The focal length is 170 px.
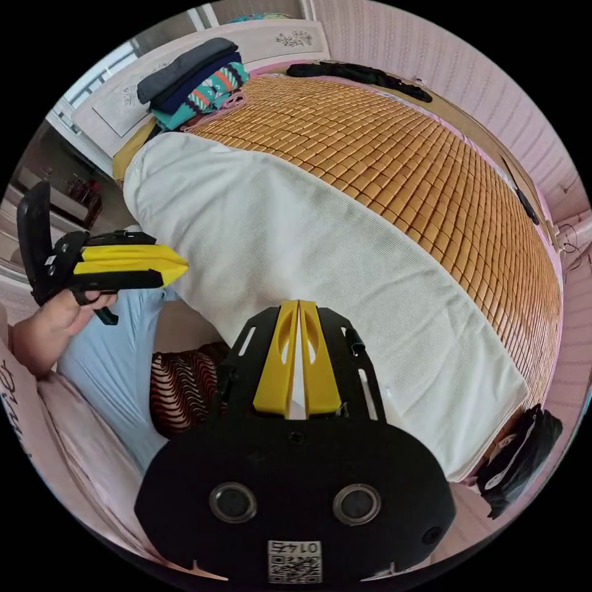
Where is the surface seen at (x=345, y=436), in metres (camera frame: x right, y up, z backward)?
(0.016, -0.043, -0.043)

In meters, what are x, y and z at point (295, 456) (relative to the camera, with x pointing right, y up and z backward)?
(0.001, -0.045, -0.038)

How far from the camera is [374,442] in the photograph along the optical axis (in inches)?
1.59

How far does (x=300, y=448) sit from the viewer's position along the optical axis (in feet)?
0.134

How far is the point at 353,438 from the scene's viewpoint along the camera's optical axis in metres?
0.043

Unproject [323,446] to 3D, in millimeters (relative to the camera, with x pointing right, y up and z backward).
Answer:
(9, -44, -41)

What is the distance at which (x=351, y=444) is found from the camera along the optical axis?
4.1 cm

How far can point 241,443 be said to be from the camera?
0.136 ft

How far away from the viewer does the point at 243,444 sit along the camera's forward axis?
41 millimetres

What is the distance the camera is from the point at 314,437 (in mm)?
44

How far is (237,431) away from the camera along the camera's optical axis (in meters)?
0.045

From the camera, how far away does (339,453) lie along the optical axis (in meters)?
0.039

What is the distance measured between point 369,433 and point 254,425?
0.123 ft
